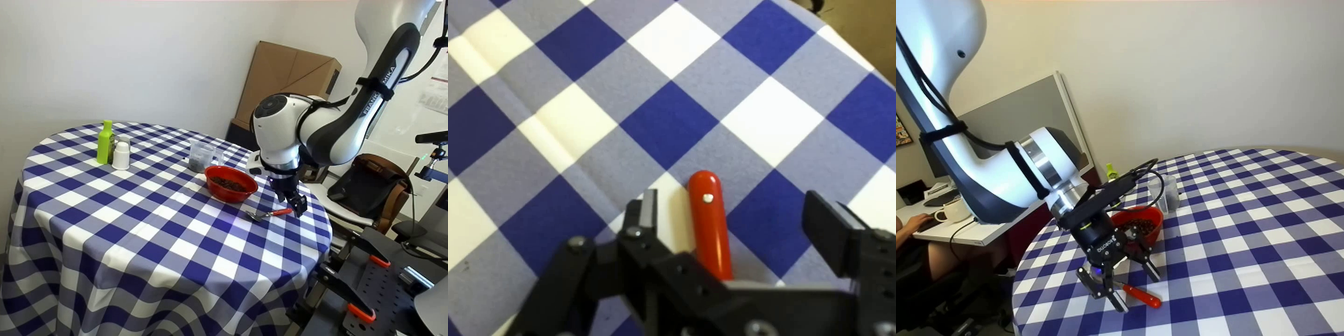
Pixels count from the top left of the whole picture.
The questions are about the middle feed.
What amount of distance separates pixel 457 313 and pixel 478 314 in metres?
0.01

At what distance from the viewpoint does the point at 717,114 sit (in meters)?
0.20

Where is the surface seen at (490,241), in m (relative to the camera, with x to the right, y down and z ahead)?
(-0.098, 0.039, 0.183)

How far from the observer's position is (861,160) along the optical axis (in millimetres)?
194

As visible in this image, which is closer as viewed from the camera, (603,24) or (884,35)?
(603,24)

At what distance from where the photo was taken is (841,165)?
0.635 ft

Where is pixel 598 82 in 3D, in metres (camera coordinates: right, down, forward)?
(-0.046, -0.053, 0.213)

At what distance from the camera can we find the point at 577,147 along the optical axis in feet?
0.65

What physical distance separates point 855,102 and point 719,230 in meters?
0.12

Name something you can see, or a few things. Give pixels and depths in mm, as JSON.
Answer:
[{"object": "spoon", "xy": [710, 228], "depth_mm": 172}]

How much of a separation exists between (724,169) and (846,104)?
0.08 m

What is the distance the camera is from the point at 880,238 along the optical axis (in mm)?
121

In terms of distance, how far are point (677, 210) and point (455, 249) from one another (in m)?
0.12

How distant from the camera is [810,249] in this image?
0.18 meters

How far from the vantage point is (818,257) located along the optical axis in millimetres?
178

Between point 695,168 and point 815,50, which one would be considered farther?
point 815,50

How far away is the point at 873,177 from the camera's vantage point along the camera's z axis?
19.1 cm
